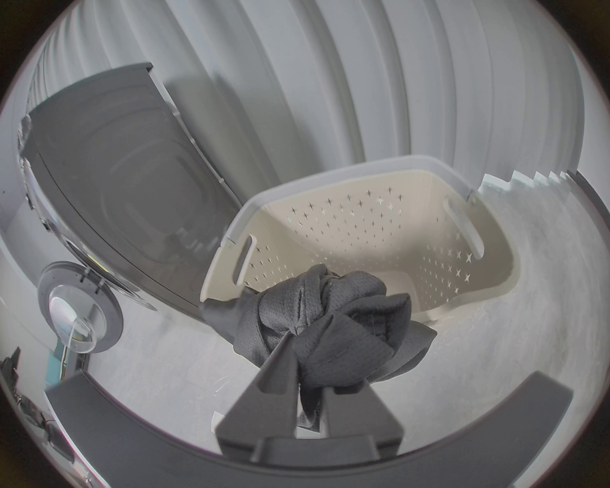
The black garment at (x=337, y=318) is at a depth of 2.6 in.
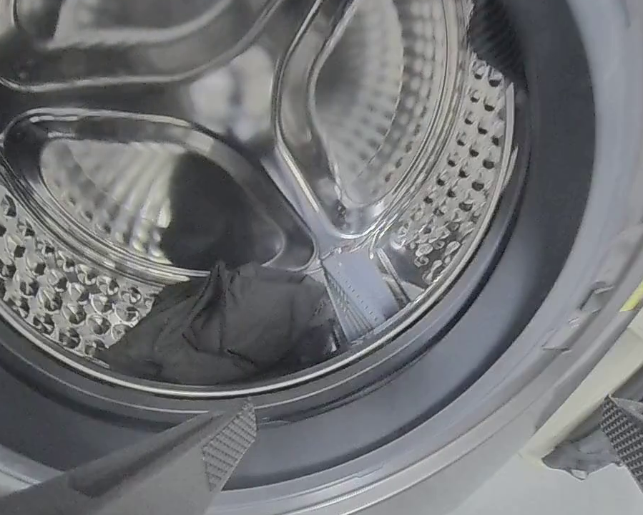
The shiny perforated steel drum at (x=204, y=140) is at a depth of 14.4 in.
